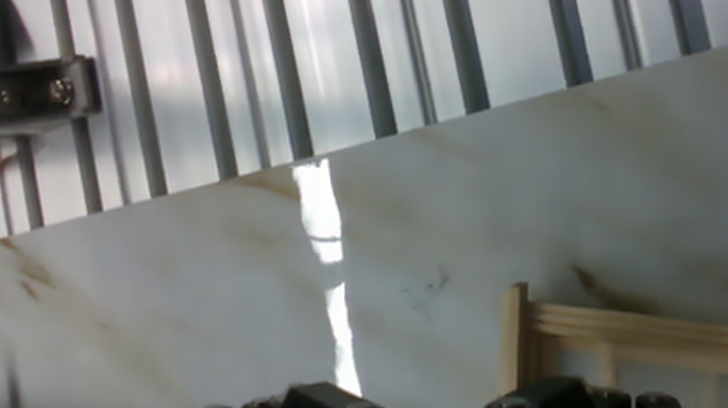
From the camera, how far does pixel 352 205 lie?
1.046ft

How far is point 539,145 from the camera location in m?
0.278

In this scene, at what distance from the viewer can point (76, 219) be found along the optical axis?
396 millimetres

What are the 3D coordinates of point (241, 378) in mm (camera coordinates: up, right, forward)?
(-74, -52, 352)

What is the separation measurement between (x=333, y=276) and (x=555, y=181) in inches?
3.97

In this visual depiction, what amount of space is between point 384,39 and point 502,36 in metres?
0.049

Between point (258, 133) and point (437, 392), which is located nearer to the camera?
point (437, 392)

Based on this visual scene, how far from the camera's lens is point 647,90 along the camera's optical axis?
0.258 metres

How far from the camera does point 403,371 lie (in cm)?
31.2

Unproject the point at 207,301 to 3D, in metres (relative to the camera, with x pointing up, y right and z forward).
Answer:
(-0.042, -0.067, 0.359)

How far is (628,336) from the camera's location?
0.832 feet

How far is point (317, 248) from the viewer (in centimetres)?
32.8

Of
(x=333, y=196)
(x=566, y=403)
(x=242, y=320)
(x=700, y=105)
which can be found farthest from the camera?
(x=242, y=320)

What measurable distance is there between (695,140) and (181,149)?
21.9 cm

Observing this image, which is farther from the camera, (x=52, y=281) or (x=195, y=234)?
(x=52, y=281)

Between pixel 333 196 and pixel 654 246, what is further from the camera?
pixel 333 196

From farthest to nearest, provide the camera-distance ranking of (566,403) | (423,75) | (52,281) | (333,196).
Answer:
(52,281) > (333,196) > (423,75) > (566,403)

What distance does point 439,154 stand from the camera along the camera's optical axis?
0.978 feet

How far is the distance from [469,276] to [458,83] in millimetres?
72

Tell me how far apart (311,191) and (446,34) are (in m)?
0.085

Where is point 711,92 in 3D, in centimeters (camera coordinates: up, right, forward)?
(3.6, 11.2, 24.7)

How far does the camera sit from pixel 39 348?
1.358ft

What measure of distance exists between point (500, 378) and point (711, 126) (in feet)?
0.383
